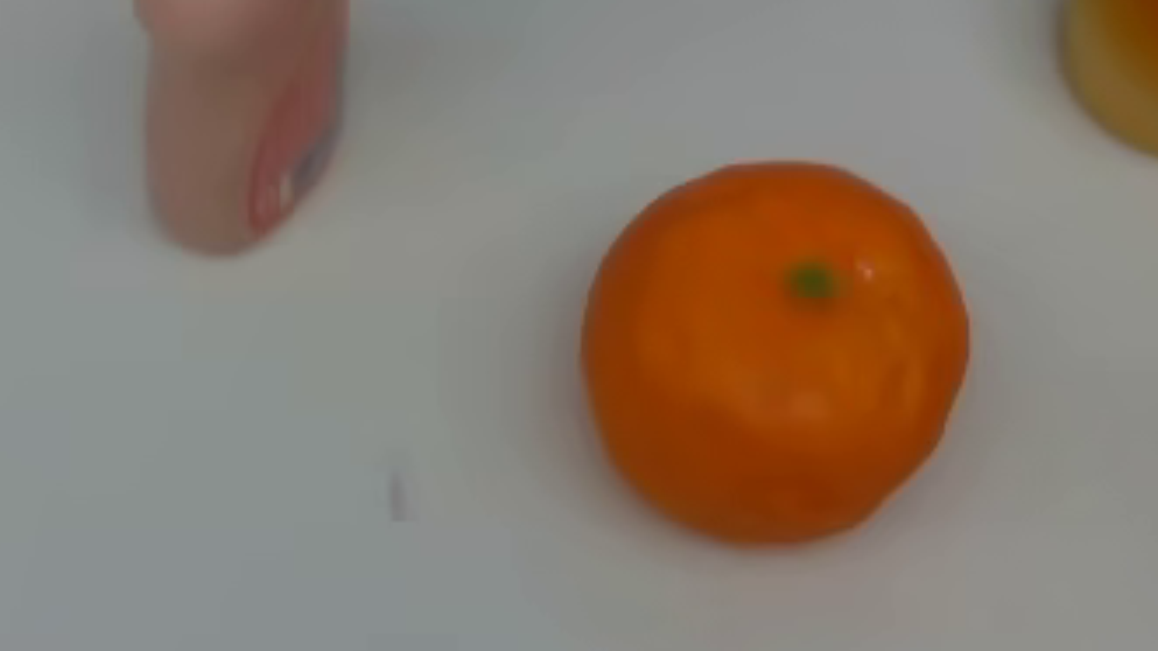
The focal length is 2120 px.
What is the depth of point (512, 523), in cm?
42.3
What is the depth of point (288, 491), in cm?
42.5
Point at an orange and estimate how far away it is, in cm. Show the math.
Location: (771, 327)
Opposite edges: (582, 353), (967, 353)
Apparent size = 967 - 582 = 385 px
True size: about 7.0 cm
Depth = focal length * true size / apparent size = 2120 * 7.0 / 385 = 38.5 cm
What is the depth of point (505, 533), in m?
0.422
